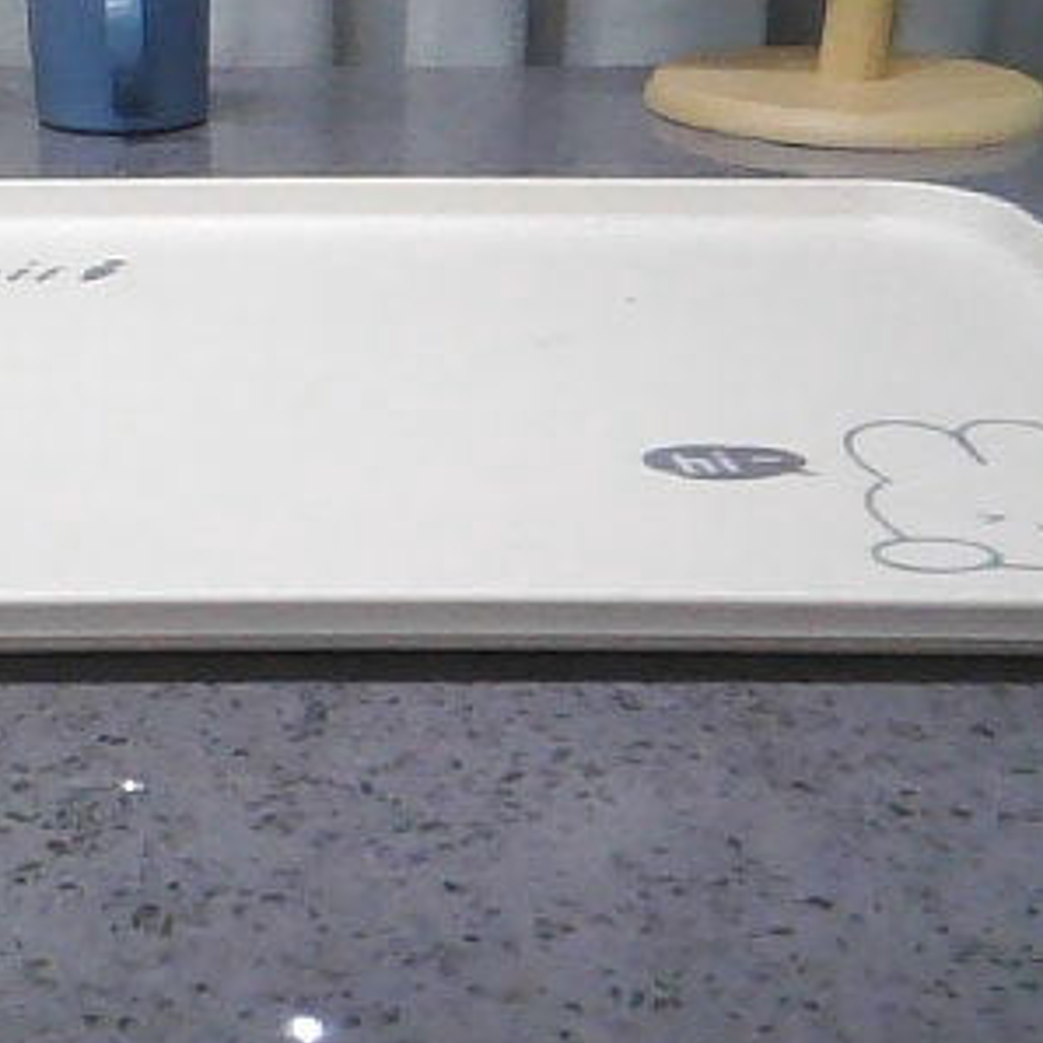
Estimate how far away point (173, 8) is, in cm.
62.4
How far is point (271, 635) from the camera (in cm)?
26.7
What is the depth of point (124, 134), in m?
0.637
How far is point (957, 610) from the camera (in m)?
0.265
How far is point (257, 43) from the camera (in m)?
0.767
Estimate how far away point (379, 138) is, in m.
0.844
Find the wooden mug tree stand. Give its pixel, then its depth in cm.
(859, 92), 66.1 cm
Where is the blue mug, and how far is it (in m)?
(120, 12), 0.605 m
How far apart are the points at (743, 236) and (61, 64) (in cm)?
26.5
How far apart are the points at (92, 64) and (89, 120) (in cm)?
2.1
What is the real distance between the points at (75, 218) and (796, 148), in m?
0.274
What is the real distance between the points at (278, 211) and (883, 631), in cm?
28.1
